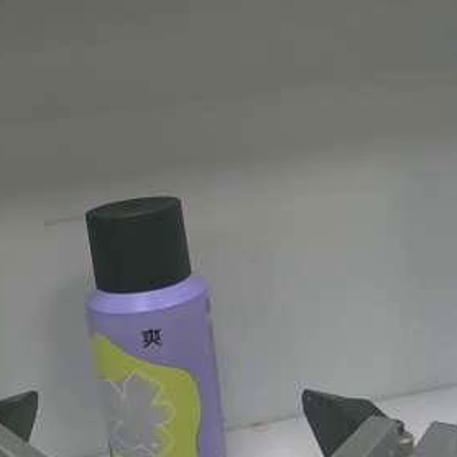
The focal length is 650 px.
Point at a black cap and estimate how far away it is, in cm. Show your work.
Position in the image: (138, 240)
Edges: (90, 252), (185, 237)
Size in the image = √((185 − 90)² + (252 − 237)²) = 96 px
Physical size ≈ 3.3 cm
Depth = focal length × physical size ÷ size in the image = 650 × 3.3 ÷ 96 = 22.3 cm
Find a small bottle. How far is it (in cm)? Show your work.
Position in the image: (148, 306)
Edges: (93, 339), (211, 326)
Size in the image = √((211 − 93)² + (339 − 326)²) = 119 px
Physical size ≈ 4.1 cm
Depth = focal length × physical size ÷ size in the image = 650 × 4.1 ÷ 119 = 22.4 cm
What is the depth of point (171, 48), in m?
0.267
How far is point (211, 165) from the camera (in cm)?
28.1
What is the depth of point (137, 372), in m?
0.221
